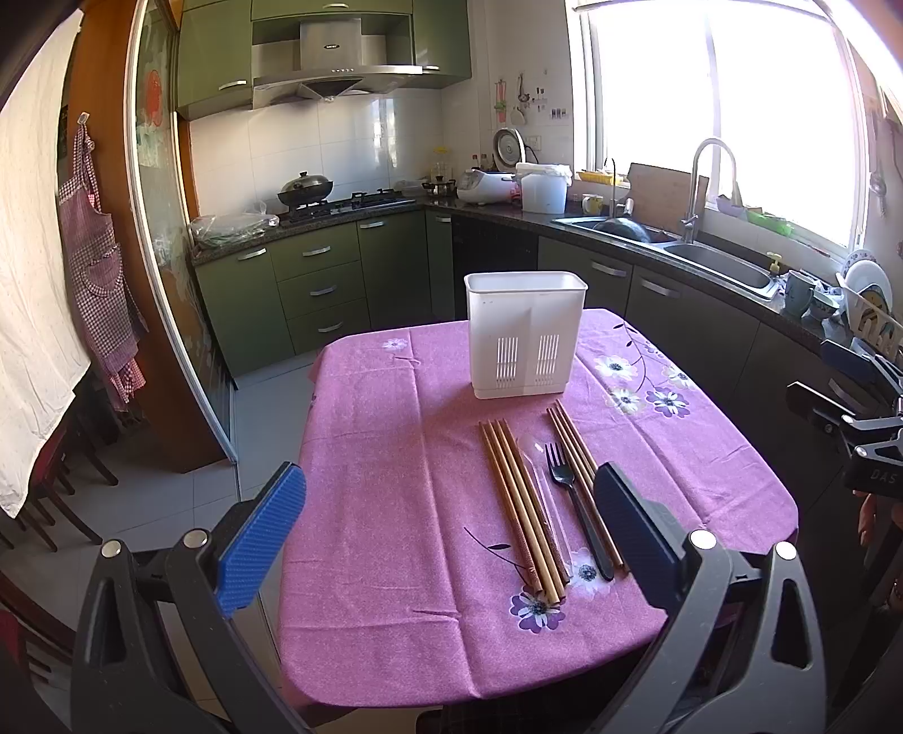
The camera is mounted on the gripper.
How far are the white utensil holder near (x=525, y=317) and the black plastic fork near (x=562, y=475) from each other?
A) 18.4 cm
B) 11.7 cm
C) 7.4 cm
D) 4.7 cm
A)
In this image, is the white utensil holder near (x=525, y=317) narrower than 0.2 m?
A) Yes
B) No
A)
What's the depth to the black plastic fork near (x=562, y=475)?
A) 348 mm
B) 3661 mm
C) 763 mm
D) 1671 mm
A)
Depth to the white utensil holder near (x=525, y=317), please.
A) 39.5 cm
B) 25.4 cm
A)
